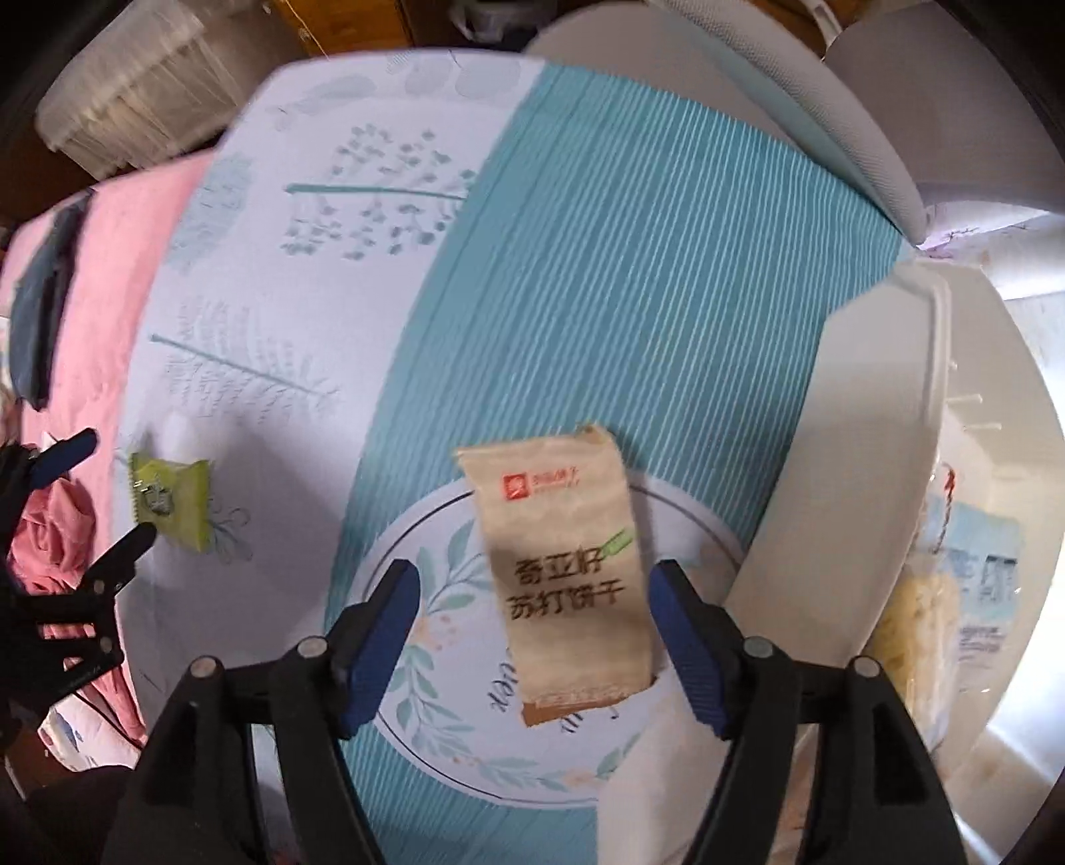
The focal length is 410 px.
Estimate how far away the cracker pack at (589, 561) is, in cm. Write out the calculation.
Actual size ≈ 6.4 cm
Endpoints: (495, 586), (641, 548)
Apparent size = √((641 − 495)² + (586 − 548)²) = 151 px
Distance = focal length × actual size / apparent size = 410 × 6.4 / 151 = 17.4 cm
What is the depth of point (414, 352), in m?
0.177
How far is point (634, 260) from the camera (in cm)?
17.2
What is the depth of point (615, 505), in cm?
16.2
